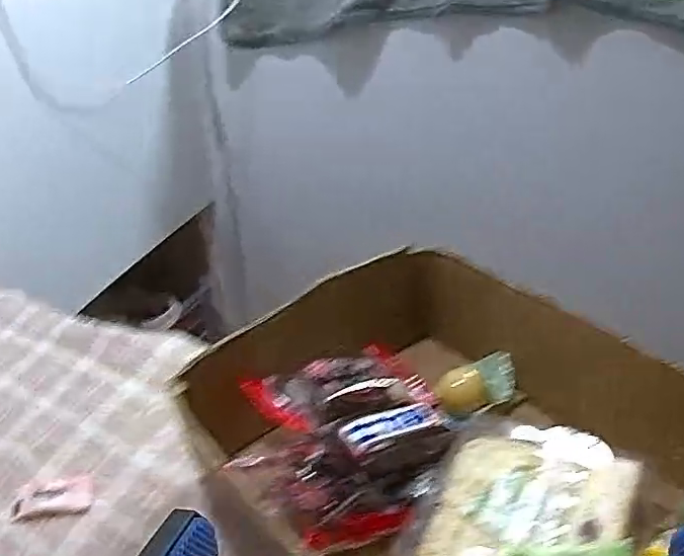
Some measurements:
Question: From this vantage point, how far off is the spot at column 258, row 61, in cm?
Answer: 74.3 centimetres

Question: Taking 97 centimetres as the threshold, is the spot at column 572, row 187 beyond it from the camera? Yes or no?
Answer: No

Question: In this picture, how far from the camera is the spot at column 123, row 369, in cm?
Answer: 38.1 centimetres

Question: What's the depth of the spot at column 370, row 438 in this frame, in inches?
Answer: 9.9 inches

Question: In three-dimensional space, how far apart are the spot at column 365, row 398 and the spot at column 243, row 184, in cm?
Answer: 60.8 centimetres

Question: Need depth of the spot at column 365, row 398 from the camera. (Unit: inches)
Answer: 11.5 inches

